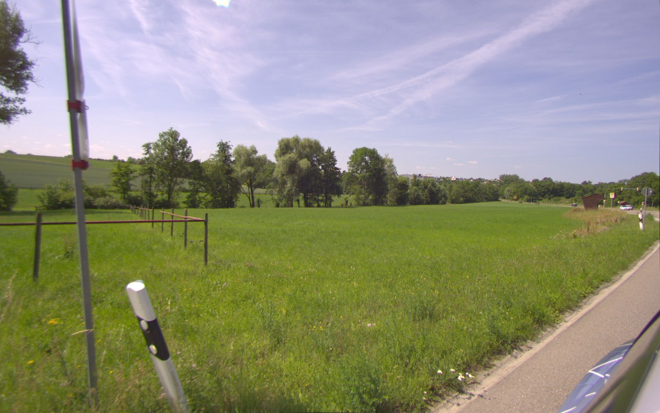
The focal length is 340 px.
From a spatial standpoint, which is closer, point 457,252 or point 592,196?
point 457,252

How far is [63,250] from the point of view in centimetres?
829

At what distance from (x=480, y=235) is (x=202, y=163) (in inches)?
2747

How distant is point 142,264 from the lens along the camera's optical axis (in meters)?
7.81

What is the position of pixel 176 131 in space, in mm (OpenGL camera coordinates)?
(-32145, 14642, -73588)

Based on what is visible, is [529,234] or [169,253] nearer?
[169,253]

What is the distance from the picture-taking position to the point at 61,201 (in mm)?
61052

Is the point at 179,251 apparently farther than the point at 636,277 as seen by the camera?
Yes

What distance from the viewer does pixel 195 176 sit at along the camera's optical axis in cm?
7856

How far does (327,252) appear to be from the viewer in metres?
10.8

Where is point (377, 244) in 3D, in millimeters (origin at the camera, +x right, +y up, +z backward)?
(1971, -1507, -12814)

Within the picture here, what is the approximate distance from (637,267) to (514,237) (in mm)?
9264

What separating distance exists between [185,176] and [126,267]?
246 ft

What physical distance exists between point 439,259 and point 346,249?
2.72 meters

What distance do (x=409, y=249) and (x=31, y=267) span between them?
399 inches

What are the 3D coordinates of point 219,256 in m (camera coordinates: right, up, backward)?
(-2.89, -1.41, -9.26)

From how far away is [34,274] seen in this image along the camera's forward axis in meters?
6.39

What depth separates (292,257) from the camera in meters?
9.00

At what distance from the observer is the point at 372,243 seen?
12.5 metres

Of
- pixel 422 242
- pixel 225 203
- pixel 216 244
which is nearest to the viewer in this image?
pixel 216 244

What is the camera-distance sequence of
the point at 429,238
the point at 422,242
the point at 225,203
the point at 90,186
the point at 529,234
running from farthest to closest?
1. the point at 225,203
2. the point at 90,186
3. the point at 529,234
4. the point at 429,238
5. the point at 422,242

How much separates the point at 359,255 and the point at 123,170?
229ft

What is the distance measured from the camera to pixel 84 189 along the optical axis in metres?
66.3
